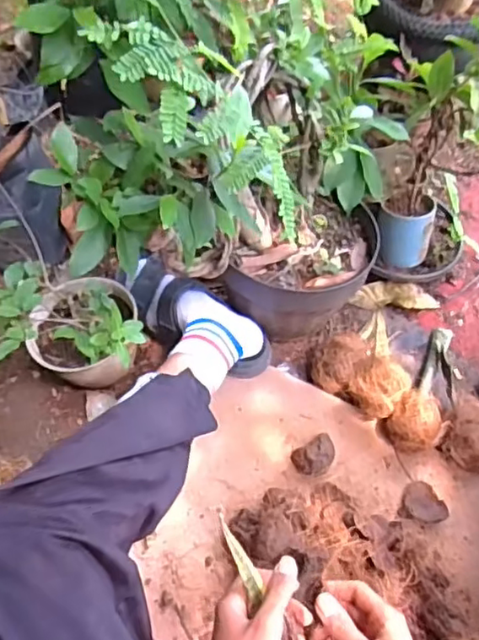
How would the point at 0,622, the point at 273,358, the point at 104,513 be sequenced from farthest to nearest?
the point at 273,358 > the point at 104,513 > the point at 0,622

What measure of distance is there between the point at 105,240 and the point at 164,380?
0.204 m

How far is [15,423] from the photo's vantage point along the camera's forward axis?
0.852 metres

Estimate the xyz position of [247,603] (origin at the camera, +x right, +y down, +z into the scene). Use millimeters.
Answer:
(7, 243, 525)

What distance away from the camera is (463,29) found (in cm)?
104.6

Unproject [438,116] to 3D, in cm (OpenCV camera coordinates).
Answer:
(28.6, -29.1, 89.4)

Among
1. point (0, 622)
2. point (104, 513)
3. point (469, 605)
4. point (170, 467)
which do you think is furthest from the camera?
point (469, 605)

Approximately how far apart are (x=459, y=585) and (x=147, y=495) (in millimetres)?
444

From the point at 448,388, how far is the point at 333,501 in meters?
0.243

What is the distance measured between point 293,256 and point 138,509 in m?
0.431

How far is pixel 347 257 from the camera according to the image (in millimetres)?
871

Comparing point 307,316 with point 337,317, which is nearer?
point 307,316

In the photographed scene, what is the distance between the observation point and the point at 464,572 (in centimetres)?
78.6

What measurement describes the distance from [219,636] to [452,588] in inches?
15.94

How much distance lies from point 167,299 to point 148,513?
35.2 centimetres

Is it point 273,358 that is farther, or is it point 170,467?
point 273,358

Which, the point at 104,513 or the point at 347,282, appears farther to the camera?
the point at 347,282

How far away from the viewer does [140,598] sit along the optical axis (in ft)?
1.786

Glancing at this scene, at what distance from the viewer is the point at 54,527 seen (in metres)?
0.483

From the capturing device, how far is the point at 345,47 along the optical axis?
2.654 ft

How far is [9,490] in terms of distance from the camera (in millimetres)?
513

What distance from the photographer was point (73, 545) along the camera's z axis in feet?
1.598

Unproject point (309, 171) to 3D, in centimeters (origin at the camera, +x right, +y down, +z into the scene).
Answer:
(9.4, -19.6, 82.4)
